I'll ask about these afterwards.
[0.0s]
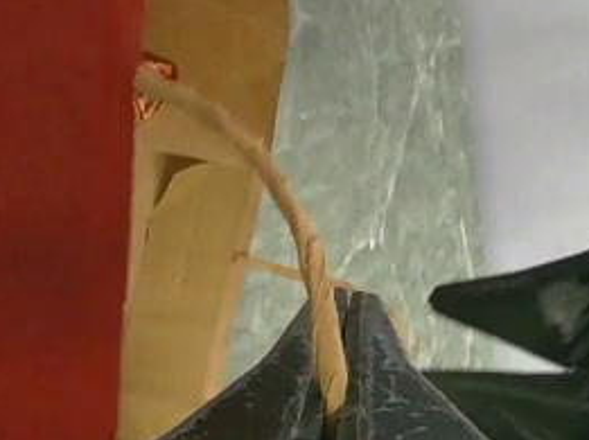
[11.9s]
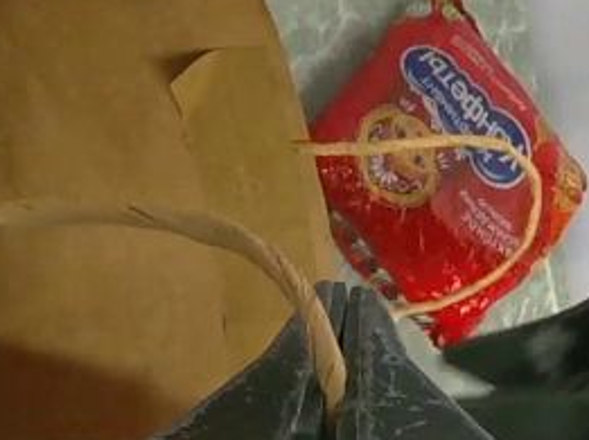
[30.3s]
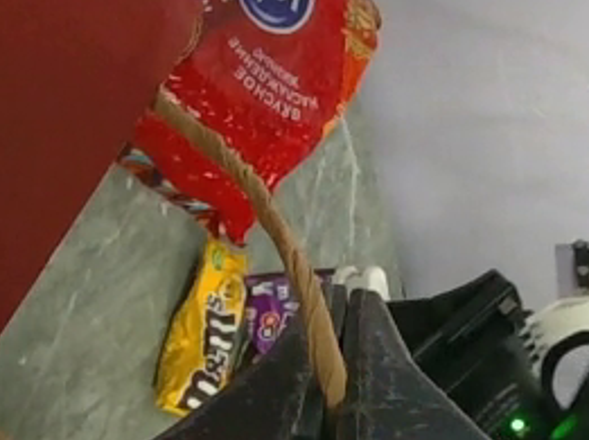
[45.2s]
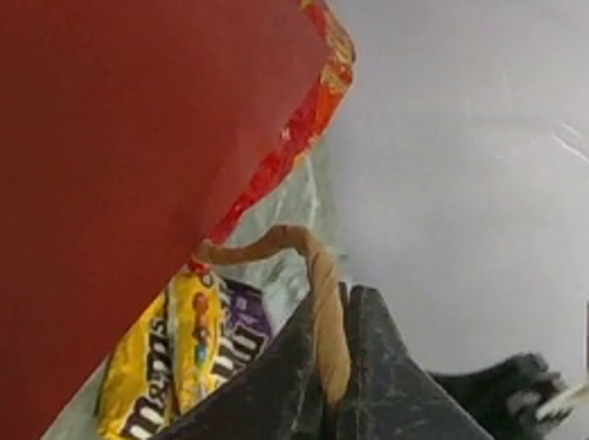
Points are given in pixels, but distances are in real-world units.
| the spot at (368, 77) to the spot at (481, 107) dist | 4.0 in |
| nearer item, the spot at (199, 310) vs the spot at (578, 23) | the spot at (199, 310) |
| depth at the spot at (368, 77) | 29.8 in |
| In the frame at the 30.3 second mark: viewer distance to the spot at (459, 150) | 30.8 in |
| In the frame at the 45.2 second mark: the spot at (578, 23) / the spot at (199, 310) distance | 14.4 in |
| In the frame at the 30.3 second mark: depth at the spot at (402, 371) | 4.1 in |
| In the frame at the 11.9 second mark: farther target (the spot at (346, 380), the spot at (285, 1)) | the spot at (285, 1) |
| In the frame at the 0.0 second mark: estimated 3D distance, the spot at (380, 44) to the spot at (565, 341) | 17.5 in |
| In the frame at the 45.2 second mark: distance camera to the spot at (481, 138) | 28.8 in |
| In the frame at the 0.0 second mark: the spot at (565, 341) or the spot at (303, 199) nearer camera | the spot at (565, 341) |
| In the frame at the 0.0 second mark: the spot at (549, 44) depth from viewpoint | 33.8 in |
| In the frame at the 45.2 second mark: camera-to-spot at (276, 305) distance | 26.8 in |
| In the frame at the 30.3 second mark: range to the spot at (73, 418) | 19.1 in |
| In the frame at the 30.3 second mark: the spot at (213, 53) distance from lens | 18.6 in |
